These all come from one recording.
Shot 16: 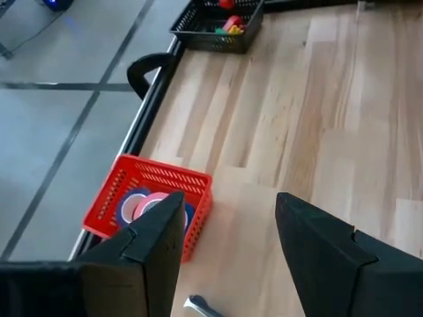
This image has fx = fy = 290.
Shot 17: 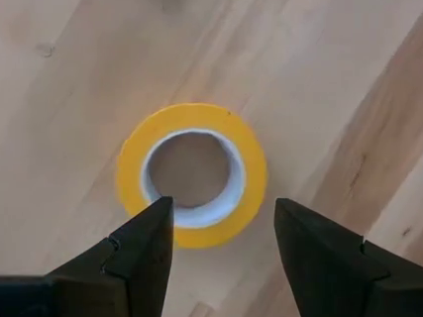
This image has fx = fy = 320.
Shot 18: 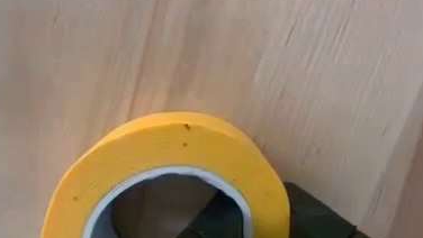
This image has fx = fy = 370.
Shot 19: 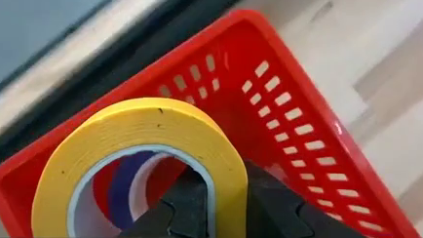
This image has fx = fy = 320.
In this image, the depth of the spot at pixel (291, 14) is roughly 16.4 cm.
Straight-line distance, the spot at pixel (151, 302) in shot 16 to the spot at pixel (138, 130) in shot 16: 45.4 cm.
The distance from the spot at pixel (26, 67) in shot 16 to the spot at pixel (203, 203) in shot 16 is 311.8 cm.
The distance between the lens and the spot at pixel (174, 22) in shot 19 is 15.3 cm.
